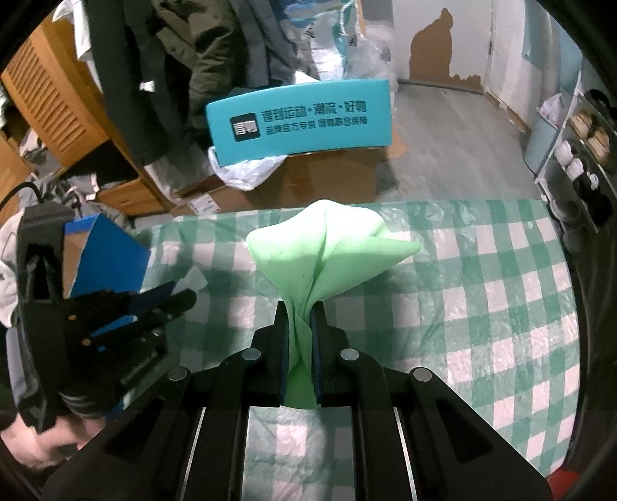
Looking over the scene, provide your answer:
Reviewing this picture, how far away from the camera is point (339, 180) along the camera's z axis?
1.726 ft

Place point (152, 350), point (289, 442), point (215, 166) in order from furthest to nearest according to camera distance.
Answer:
point (215, 166) > point (289, 442) > point (152, 350)

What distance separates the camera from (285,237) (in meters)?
0.14

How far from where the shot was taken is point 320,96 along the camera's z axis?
353mm

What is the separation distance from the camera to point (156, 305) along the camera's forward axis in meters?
0.16

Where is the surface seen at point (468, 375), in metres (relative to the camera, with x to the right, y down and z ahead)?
(0.178, 0.133, 0.175)

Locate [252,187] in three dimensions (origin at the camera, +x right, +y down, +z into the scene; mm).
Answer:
(-94, -125, 468)

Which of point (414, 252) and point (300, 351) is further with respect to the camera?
point (414, 252)

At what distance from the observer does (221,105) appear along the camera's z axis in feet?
1.20

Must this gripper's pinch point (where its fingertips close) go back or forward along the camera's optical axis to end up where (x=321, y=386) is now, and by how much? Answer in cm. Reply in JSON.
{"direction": "back", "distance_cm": 6.3}

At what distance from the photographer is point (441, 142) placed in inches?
32.26

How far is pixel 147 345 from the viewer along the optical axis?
112mm

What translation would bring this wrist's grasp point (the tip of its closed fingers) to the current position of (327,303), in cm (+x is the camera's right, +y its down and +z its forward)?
(3.0, 2.1, 11.7)

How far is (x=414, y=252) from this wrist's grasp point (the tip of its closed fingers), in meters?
0.08

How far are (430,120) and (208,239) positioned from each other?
114.7 centimetres

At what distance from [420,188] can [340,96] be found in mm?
515

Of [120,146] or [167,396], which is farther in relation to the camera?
[120,146]

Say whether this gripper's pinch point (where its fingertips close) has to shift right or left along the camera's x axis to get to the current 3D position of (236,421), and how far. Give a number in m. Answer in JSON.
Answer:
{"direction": "left", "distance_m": 0.017}

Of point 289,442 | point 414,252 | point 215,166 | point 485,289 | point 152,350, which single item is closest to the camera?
point 152,350

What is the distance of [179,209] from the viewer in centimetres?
67.3

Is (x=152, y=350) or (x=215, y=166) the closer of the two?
(x=152, y=350)

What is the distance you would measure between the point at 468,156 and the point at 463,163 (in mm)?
66

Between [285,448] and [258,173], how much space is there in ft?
1.45

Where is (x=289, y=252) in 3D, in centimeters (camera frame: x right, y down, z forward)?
(-0.6, 0.2, 13.9)

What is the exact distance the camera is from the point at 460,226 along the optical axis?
236 millimetres

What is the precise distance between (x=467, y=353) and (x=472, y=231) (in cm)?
14.2

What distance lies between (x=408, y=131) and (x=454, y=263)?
2.950ft
